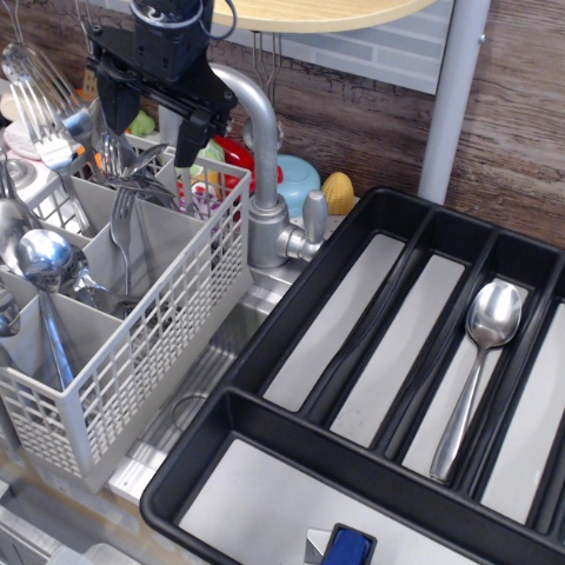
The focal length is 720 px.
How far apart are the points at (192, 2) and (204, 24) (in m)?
0.033
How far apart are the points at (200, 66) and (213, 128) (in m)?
0.038
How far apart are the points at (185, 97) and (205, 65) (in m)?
0.023
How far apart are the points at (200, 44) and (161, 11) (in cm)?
5.1
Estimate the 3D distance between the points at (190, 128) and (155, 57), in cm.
4.9
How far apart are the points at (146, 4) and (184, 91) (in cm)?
5.6
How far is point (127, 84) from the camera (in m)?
0.454
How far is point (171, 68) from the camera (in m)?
0.417
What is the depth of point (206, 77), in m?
0.436
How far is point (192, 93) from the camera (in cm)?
42.8
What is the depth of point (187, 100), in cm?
44.8
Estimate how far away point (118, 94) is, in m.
0.457
